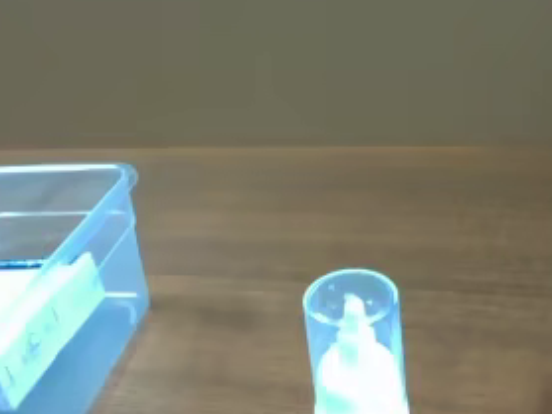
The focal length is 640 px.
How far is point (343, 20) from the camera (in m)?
0.57
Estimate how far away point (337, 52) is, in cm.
59.0
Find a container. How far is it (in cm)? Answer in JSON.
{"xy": [42, 214], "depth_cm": 42.0}
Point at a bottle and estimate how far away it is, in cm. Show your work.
Position in the image: (372, 379)
Edge pixels: (314, 404), (405, 396)
Span in pixels = √((405 - 314)² + (404 - 396)²) = 91 px
Physical span ≈ 2.8 cm
Distance = focal length × physical span / span in pixels = 640 × 2.8 / 91 = 19.7 cm
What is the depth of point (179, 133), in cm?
67.4
